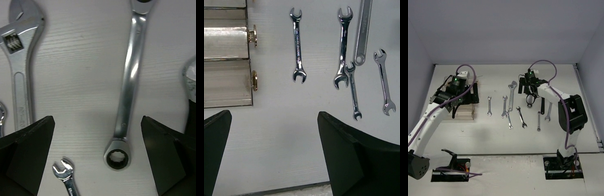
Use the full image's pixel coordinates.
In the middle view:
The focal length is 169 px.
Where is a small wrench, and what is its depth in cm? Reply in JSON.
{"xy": [298, 45], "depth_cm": 34.5}
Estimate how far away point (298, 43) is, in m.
0.345
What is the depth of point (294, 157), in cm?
38.0
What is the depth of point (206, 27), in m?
0.312
